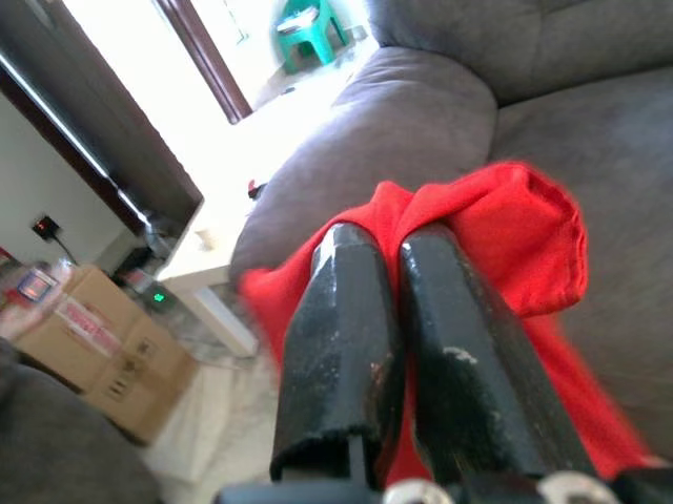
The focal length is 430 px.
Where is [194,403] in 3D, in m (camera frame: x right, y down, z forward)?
(-0.347, 0.388, 1.030)

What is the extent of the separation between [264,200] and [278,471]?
50.8 centimetres

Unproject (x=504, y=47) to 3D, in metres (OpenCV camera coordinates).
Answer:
(0.270, -0.318, 0.680)

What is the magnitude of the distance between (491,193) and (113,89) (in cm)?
110.1

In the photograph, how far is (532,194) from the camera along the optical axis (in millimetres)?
86

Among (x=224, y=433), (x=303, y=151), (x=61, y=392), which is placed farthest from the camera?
(x=224, y=433)

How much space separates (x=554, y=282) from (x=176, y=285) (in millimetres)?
916

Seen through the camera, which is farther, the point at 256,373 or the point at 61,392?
the point at 256,373

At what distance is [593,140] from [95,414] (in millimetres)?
921

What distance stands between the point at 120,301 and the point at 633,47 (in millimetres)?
1071

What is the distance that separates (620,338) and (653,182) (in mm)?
194

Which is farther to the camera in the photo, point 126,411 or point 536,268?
point 126,411

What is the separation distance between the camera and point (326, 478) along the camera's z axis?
6.0 centimetres

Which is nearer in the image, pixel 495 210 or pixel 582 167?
pixel 495 210

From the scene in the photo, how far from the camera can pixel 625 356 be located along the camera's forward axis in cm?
38.6

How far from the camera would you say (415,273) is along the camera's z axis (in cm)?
6.7

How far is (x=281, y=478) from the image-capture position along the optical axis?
0.198ft

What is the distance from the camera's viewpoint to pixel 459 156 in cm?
58.5

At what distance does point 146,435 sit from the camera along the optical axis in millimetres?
974

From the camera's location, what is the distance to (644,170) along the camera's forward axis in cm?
48.1

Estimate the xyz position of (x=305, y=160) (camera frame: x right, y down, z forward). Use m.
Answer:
(-0.042, -0.117, 0.580)

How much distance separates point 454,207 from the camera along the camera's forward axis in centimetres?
8.7

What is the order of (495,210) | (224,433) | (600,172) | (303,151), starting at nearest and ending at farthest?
1. (495,210)
2. (600,172)
3. (303,151)
4. (224,433)
